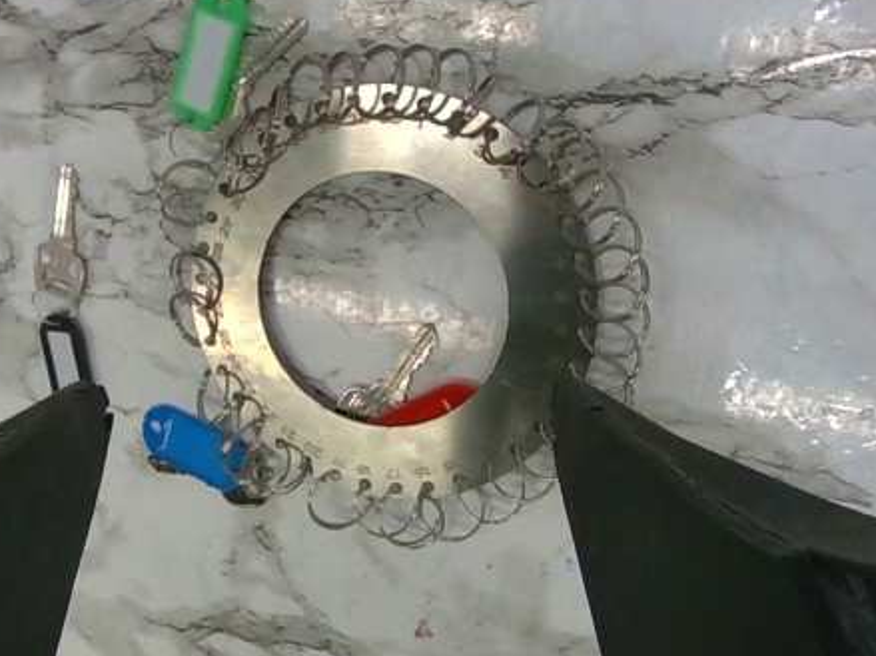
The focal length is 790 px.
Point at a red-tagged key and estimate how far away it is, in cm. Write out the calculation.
Pixel: (451, 395)
Opposite edges: (387, 425), (474, 385)
Apparent size = √((474 - 387)² + (425 - 385)²) = 96 px
True size ≈ 3.4 cm
Depth = focal length · true size / apparent size = 790 · 3.4 / 96 = 28.0 cm
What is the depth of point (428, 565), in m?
0.28
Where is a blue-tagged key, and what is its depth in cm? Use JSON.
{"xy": [180, 441], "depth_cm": 30.4}
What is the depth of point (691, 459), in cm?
10.0
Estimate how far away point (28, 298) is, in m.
0.32
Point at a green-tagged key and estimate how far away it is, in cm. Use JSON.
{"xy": [220, 10], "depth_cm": 25.6}
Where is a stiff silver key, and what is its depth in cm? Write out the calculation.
Pixel: (56, 270)
Opposite edges: (59, 168), (59, 298)
Apparent size = 298 - 168 = 130 px
True size ≈ 5.1 cm
Depth = focal length · true size / apparent size = 790 · 5.1 / 130 = 31.0 cm
